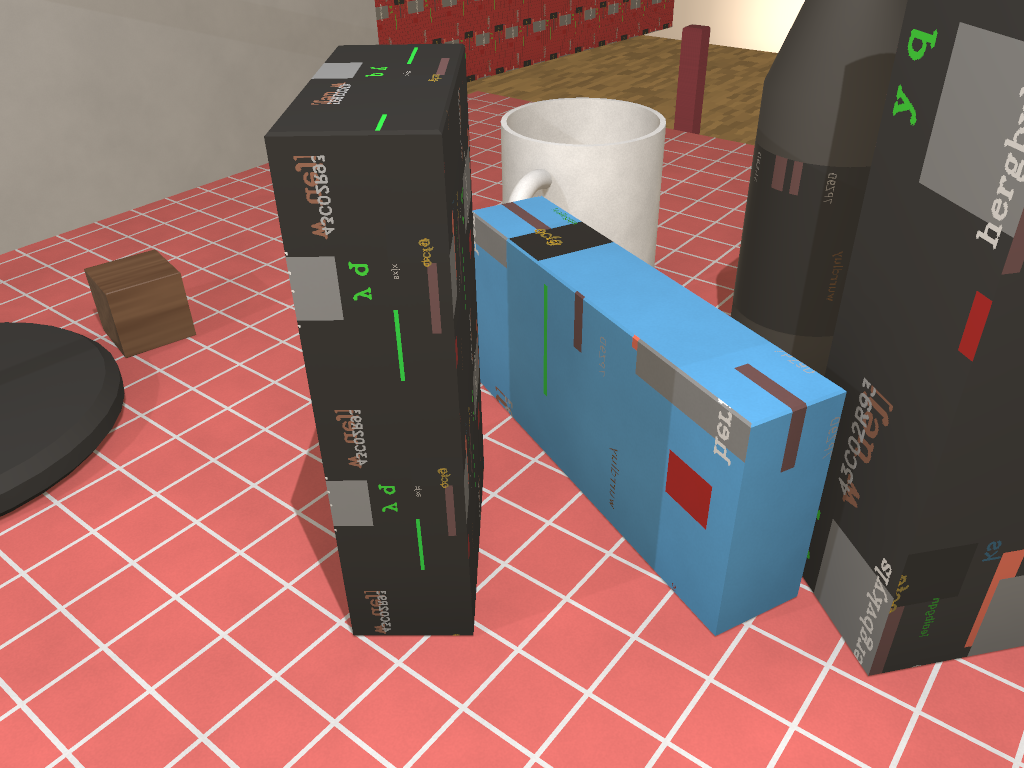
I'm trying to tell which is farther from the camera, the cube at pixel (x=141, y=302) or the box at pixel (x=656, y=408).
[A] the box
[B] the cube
[B] the cube
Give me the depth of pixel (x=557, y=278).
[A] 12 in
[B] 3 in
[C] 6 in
[A] 12 in
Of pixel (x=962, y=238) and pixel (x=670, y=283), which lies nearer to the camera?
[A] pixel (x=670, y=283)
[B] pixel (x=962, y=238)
[B] pixel (x=962, y=238)
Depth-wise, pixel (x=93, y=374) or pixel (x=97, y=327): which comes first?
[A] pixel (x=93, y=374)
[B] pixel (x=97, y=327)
[A] pixel (x=93, y=374)
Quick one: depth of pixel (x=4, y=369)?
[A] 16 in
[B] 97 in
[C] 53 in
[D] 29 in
[A] 16 in
